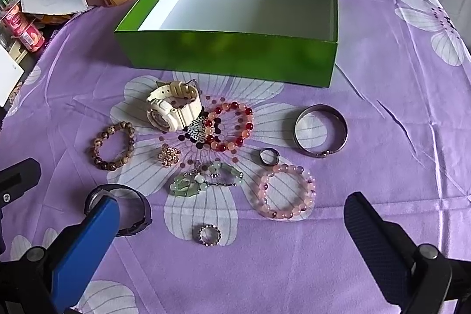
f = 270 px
- I'm wondering whether the cream watch seen at (164,116) is less wide than 3.2 in.
- yes
- Tell me the distance between the camera and the green box seen at (250,16).
- ~15.4 in
- The purple flowered cloth seen at (289,289) is how far from the camera?
- ~7.9 in
- Please report the distance between the lens and the cream watch seen at (164,116).
- ~10.9 in
